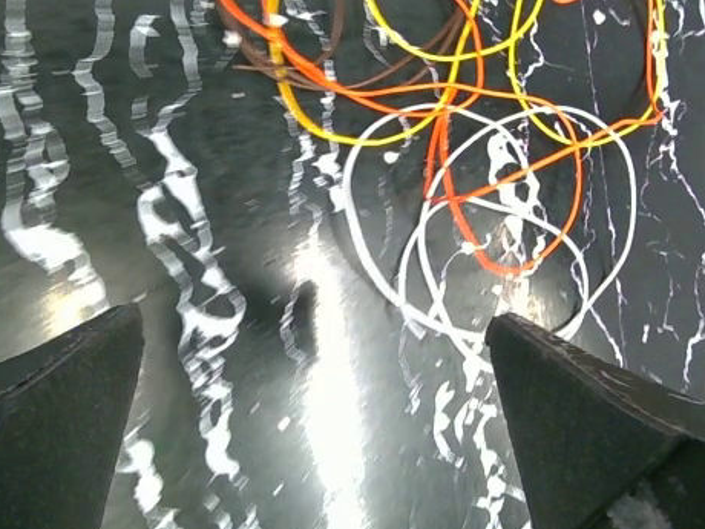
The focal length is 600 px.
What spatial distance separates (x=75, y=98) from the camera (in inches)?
9.79

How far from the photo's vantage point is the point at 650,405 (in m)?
0.09

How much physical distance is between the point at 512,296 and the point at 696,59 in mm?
167

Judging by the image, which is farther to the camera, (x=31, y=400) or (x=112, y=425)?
(x=112, y=425)

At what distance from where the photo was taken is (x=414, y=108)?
284 millimetres

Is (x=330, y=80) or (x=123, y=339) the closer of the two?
(x=123, y=339)

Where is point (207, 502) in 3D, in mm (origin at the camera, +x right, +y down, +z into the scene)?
(-64, 105, 263)

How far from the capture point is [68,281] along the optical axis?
9.78 inches

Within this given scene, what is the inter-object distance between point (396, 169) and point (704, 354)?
0.20 m

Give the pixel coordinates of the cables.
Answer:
(448, 77)

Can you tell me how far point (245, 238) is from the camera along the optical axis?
0.27 m

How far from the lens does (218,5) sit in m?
0.26

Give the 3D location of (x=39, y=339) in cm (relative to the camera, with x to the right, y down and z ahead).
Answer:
(-13.2, 3.2, 24.6)

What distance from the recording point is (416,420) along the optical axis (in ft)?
0.94

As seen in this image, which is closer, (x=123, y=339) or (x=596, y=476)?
(x=596, y=476)

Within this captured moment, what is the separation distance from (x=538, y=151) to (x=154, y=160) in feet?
0.61

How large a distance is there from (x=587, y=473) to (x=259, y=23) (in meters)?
0.23

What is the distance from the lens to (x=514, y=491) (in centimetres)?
29.9
